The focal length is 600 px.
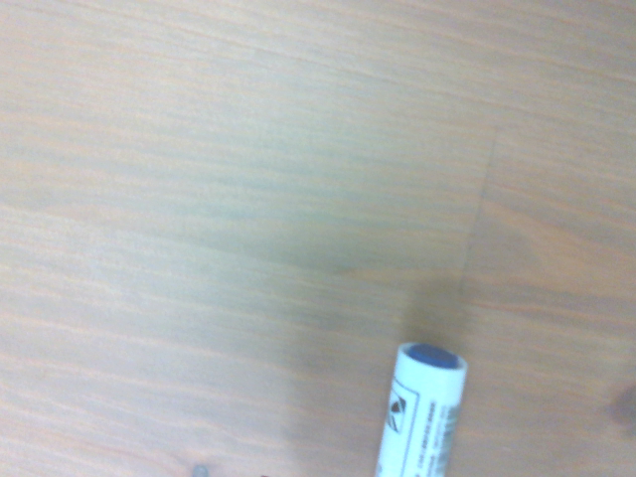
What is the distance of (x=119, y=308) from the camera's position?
0.522 ft

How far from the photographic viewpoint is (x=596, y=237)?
0.498ft

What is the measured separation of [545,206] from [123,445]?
0.128 meters

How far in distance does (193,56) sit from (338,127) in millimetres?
40

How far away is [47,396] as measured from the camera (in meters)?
0.163

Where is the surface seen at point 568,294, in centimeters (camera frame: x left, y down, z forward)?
(-6.3, 1.6, 15.4)

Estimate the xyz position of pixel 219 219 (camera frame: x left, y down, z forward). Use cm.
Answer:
(2.6, -0.4, 15.5)

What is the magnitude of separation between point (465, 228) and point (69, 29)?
11.0 cm

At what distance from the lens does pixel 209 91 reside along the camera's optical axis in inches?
5.95

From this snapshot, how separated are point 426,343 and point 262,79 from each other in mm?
79

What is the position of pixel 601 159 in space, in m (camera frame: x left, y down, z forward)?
(-0.069, -0.018, 0.149)

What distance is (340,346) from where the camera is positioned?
0.158 m

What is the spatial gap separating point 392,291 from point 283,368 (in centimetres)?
3.5

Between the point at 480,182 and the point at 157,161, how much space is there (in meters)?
0.082

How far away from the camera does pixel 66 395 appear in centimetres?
16.3

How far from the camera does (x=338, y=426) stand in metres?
0.161

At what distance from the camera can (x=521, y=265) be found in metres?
0.153

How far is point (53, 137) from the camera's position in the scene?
0.154 metres
